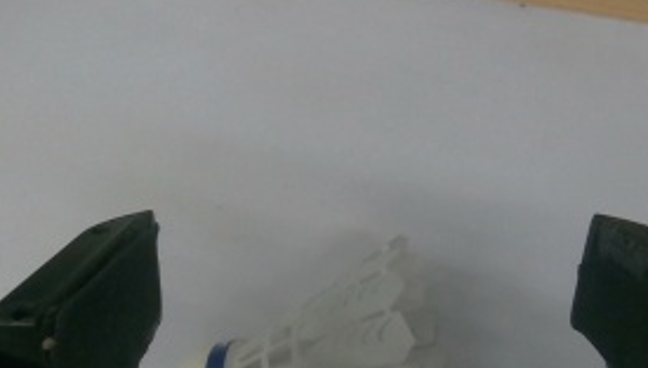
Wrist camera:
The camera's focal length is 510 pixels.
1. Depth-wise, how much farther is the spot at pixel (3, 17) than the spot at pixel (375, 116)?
approx. 4.9 cm
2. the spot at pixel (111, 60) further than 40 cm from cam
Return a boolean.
false
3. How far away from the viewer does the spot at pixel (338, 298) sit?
approx. 13.3 cm
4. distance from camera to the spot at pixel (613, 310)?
approx. 8.4 cm
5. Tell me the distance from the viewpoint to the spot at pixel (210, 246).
approx. 18.9 cm
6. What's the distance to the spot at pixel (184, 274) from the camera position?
approx. 18.4 cm
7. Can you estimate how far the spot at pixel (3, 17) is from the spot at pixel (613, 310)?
approx. 30.1 cm
